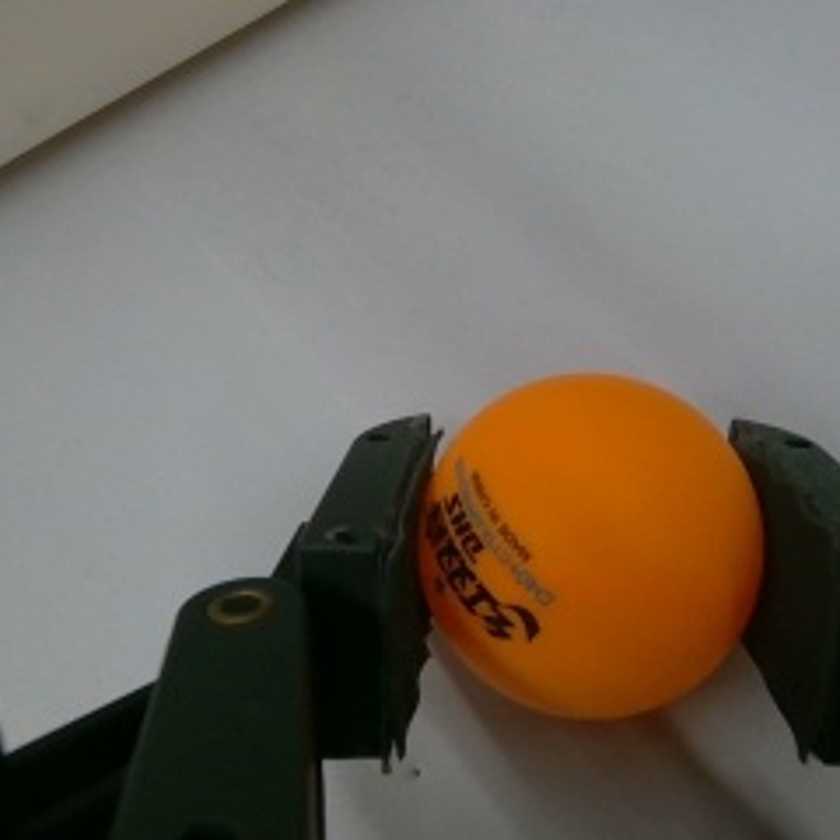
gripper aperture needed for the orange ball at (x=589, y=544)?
3.2 centimeters.

